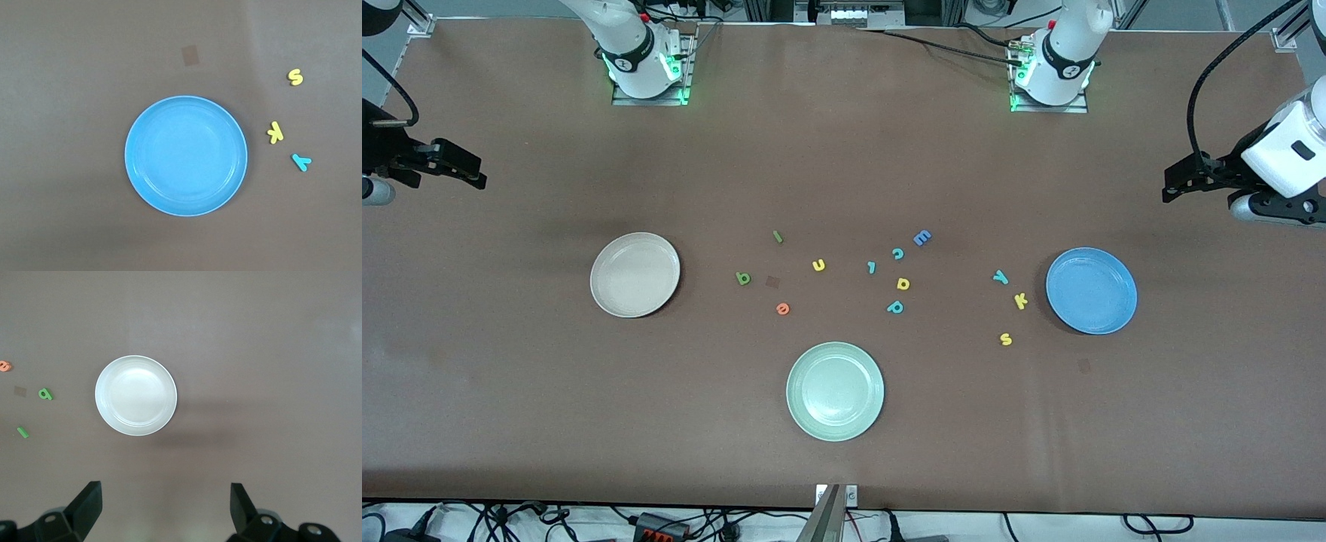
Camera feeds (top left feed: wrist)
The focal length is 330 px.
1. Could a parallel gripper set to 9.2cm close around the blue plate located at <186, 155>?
No.
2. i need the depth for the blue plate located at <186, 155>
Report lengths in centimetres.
55.4cm.
